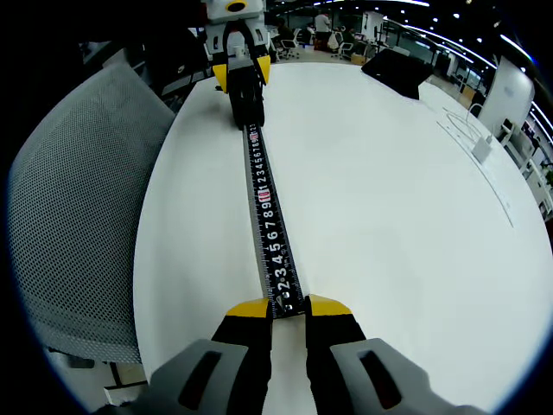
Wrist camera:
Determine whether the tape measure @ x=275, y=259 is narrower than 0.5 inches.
no
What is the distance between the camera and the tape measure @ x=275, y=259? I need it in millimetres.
135 millimetres
